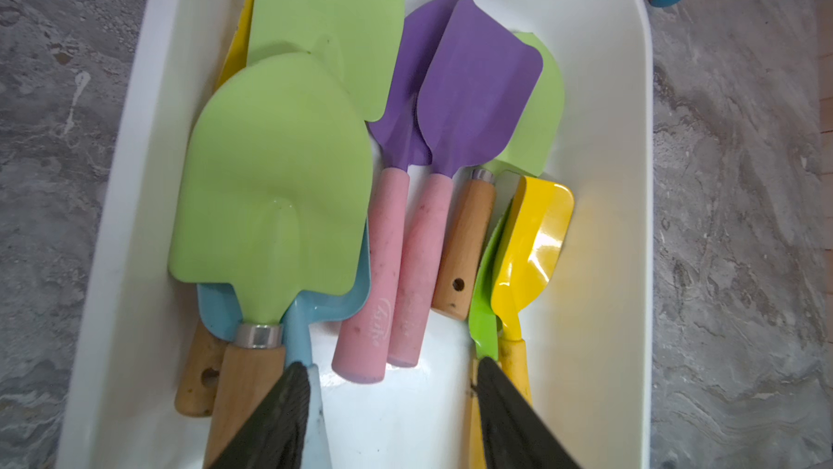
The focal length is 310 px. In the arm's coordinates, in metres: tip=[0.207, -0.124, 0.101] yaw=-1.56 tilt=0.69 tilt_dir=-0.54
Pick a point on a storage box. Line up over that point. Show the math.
Storage box: at (645, 153)
Spot straight below the gripper: (349, 328)
Offset right in the image ≈ 0.167 m
Offset up in the image ≈ 0.082 m
Image right, in the arm's axes = (cos(yaw), sin(yaw)) = (cos(-1.56), sin(-1.56)) = (0.011, -1.000)
Image up, in the arm's axes = (-sin(yaw), cos(yaw)) = (1.000, 0.011)
Move = offset right × image right + offset up × image up = 0.167 × (0.011, -1.000) + 0.082 × (1.000, 0.011) = (0.084, -0.166) m
Goal = tip + move = (0.207, -0.124) + (0.084, -0.166) = (0.291, -0.290) m
Distance to move = √(0.084² + (-0.166)²) = 0.186 m
Lined up already (within 0.02 m)? 0.186 ≥ 0.02, so no
